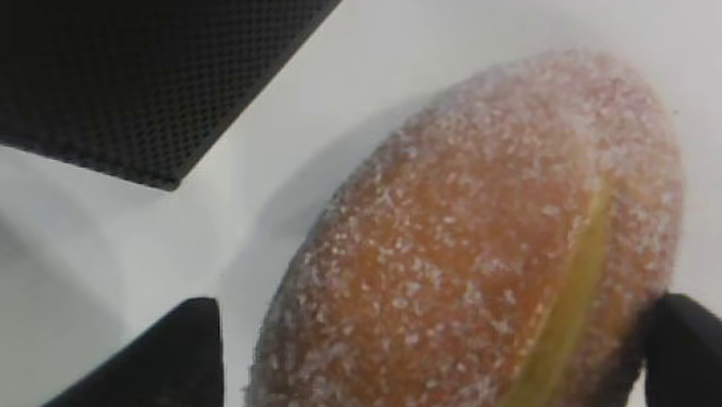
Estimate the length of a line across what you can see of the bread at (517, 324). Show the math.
Real span: about 5.8 cm
Edges: (301, 248), (637, 366)
Span in pixels = sqrt((637 - 301)^2 + (366 - 248)^2) = 356 px
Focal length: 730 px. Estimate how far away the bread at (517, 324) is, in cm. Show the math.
Depth = focal length * real span / span in pixels = 730 * 5.8 / 356 = 11.9 cm
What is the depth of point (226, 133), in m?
0.190
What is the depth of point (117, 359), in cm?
9.5
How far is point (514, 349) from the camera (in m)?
0.113
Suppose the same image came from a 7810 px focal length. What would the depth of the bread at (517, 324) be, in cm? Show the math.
Depth = focal length * real span / span in pixels = 7810 * 5.8 / 356 = 127.2 cm
